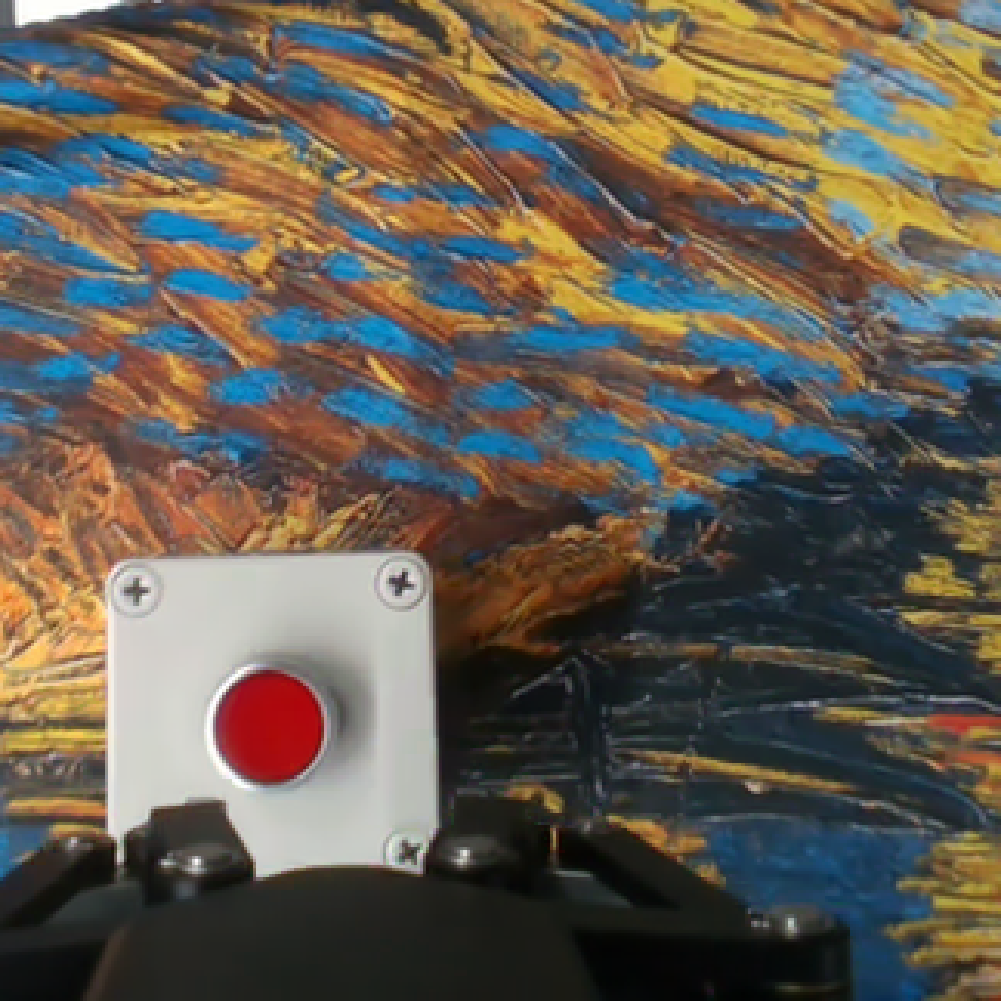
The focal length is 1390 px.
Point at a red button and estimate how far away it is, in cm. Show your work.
Location: (270, 721)
Edges: (270, 671), (270, 783)
Apparent size = 783 - 671 = 112 px
True size ≈ 2.3 cm
Distance = focal length × true size / apparent size = 1390 × 2.3 / 112 = 28.5 cm
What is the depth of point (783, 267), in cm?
39.9
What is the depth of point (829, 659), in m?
0.392
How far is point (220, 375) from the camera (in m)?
0.393
